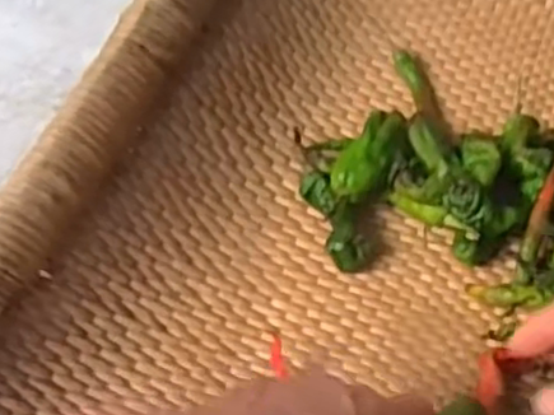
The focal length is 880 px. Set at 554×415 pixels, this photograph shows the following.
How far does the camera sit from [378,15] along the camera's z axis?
2.215 feet

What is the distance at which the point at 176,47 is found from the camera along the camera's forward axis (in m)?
0.562

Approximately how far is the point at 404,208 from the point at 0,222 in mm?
243

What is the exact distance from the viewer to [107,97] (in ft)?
1.736

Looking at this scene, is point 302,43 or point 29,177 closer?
point 29,177

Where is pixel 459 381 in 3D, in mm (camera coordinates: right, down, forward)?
(108, 103, 512)

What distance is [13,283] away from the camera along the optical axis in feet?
1.571

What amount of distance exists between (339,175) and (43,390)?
0.214 meters

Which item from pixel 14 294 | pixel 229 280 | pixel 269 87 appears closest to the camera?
pixel 14 294

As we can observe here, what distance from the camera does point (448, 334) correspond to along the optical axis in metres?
0.528

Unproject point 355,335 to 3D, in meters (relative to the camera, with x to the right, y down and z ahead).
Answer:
(0.048, 0.077, 0.529)

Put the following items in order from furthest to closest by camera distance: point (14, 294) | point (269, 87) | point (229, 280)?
point (269, 87)
point (229, 280)
point (14, 294)

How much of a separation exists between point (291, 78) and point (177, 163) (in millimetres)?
117

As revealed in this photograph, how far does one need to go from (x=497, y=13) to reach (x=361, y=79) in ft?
0.402

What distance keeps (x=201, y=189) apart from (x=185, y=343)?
0.343ft

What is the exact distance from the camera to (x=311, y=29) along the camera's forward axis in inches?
25.56

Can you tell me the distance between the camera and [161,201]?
55.0 cm

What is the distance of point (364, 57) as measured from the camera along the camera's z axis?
660mm

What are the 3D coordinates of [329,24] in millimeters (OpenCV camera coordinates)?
(39, -134, 657)

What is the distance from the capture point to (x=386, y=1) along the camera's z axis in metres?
0.680

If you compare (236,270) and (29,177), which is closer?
(29,177)

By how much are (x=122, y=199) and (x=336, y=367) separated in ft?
0.525

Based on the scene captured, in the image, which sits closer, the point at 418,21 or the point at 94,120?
the point at 94,120
